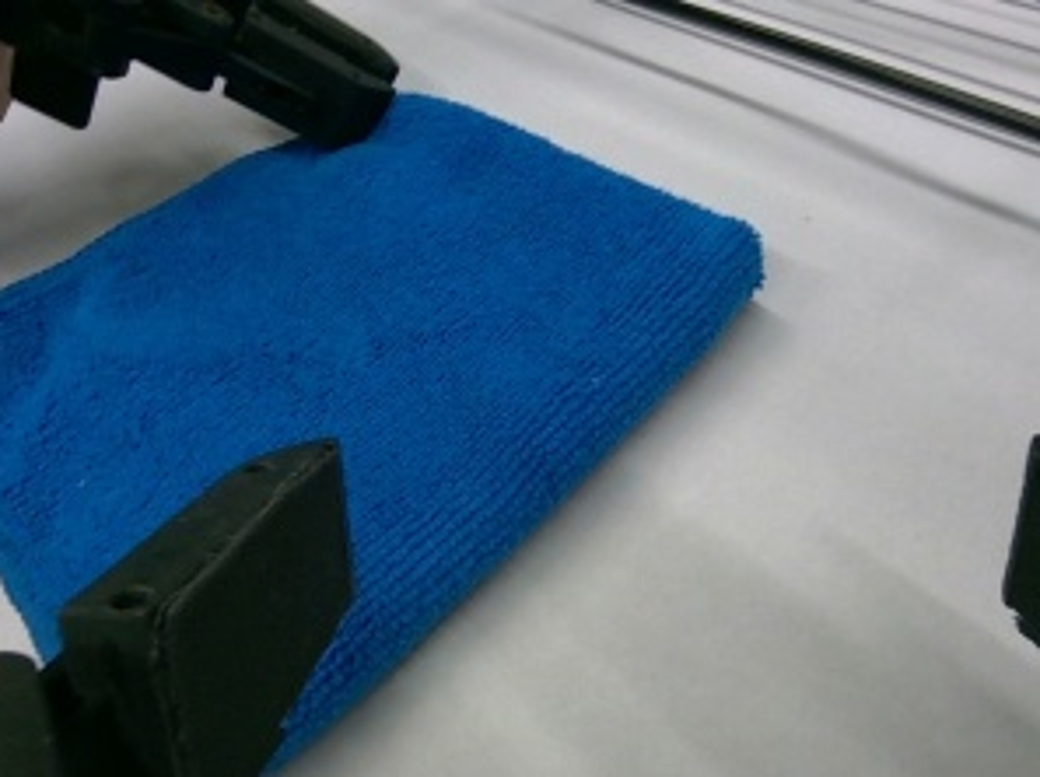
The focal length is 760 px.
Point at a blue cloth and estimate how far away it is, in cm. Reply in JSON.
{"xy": [432, 295], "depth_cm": 16.8}
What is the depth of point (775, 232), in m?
0.18
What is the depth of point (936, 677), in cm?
11.7
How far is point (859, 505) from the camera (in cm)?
13.5
